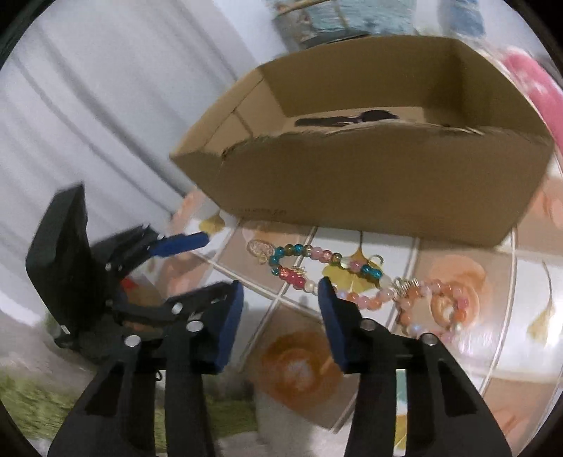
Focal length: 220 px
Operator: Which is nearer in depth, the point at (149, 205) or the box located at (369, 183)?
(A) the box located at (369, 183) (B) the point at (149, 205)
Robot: A
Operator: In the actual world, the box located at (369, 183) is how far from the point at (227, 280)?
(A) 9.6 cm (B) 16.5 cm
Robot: B
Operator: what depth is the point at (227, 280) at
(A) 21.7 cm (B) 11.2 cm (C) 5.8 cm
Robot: A
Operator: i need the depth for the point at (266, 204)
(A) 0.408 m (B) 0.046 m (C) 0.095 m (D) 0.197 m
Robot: D
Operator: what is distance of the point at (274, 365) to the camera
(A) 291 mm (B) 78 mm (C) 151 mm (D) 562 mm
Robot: C
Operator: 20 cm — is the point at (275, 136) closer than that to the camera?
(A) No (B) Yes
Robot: B
